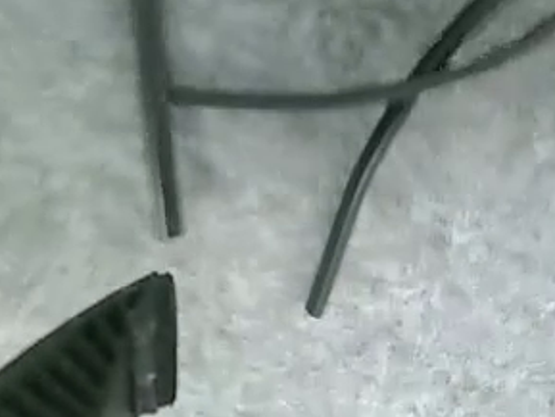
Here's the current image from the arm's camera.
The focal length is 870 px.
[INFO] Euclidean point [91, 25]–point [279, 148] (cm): 4.8
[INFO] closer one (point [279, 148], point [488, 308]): point [279, 148]
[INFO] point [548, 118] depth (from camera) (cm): 20.0
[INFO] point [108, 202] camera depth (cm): 17.9
